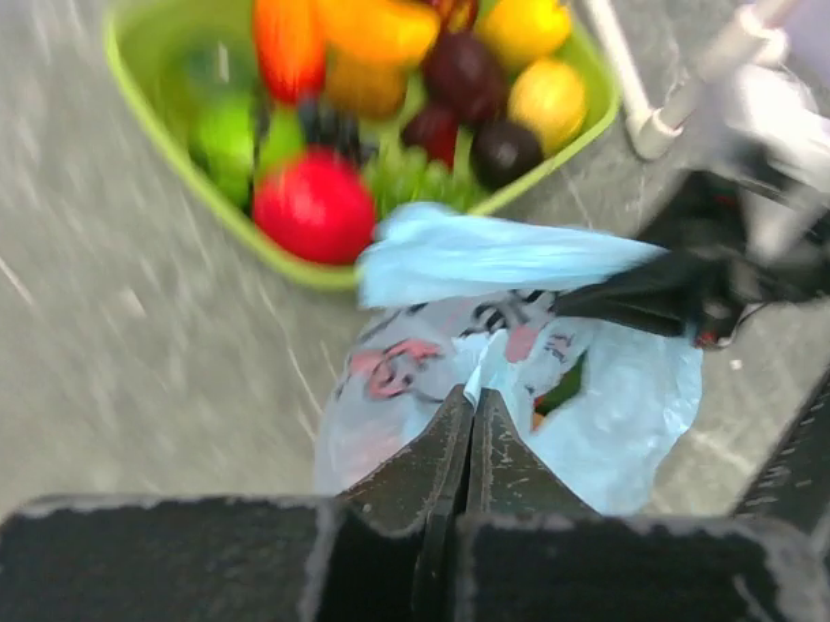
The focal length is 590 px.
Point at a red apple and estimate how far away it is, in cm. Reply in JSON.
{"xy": [315, 210], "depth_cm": 37.2}
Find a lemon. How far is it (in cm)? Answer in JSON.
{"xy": [547, 94], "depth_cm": 50.9}
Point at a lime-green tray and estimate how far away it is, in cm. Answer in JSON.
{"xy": [154, 27], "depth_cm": 42.8}
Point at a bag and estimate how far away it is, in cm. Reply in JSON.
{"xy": [468, 276], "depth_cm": 27.2}
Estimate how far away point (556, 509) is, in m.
0.076
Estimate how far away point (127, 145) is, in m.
0.455
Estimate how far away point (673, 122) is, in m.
0.555
